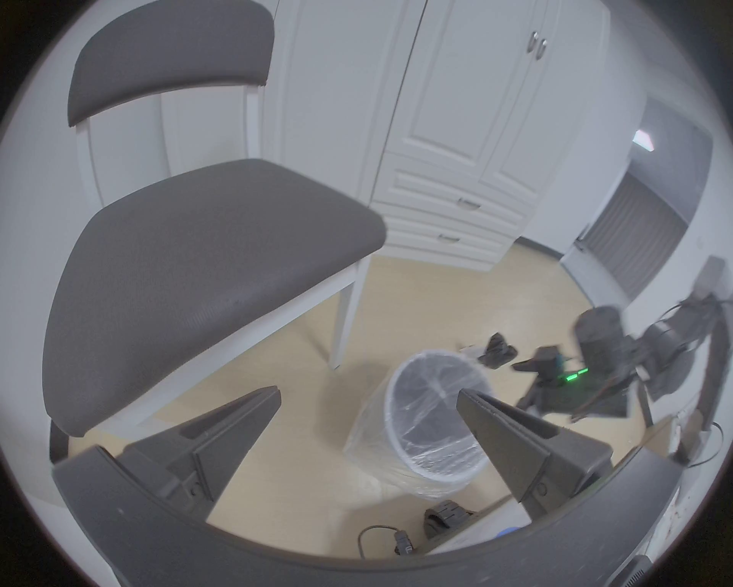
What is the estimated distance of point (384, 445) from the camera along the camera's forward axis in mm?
258

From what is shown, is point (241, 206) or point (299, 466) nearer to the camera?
point (241, 206)

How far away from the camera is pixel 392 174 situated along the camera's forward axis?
2.058ft

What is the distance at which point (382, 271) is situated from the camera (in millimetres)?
852

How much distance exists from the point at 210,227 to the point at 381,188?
2.107 ft

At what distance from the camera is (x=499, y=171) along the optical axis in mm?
611

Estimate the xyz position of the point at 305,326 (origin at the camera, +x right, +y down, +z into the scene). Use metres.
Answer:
(-0.189, 0.099, 0.600)

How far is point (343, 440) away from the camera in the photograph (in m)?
0.41

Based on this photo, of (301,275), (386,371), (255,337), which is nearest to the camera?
(301,275)

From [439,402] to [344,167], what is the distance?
2.385 feet

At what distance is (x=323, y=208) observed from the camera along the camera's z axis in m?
0.21

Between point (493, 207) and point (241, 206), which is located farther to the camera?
point (493, 207)

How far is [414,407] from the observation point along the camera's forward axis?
1.119 feet

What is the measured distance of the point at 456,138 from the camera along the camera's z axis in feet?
1.74

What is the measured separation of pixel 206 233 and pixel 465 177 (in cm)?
81.6

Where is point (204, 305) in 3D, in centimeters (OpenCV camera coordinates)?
(-10.3, 0.7, 10.5)

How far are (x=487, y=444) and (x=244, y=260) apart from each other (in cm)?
18.2

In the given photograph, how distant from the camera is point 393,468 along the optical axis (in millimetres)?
261

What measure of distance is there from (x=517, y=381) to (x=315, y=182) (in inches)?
35.57

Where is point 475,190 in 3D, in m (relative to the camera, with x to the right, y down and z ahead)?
(0.440, -0.415, 0.674)

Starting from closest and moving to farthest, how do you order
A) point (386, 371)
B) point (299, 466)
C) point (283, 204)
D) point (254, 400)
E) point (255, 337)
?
point (254, 400) → point (255, 337) → point (283, 204) → point (299, 466) → point (386, 371)

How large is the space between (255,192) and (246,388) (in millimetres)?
464

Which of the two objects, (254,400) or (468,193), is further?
(468,193)
